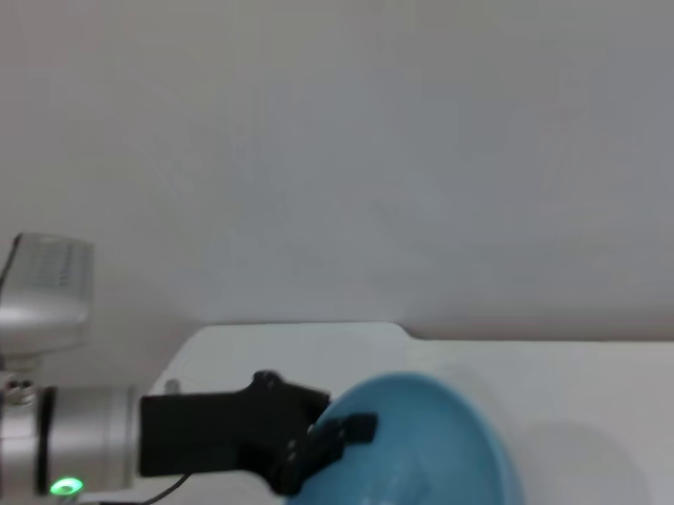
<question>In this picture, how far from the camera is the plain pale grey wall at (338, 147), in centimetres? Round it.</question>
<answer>48</answer>
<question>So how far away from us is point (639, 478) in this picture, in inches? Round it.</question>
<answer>16</answer>
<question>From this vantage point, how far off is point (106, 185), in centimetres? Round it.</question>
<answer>69</answer>
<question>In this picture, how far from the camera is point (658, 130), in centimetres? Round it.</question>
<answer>35</answer>
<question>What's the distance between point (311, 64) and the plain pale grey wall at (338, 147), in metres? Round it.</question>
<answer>0.07</answer>
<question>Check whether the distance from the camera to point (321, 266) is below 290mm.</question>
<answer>no</answer>
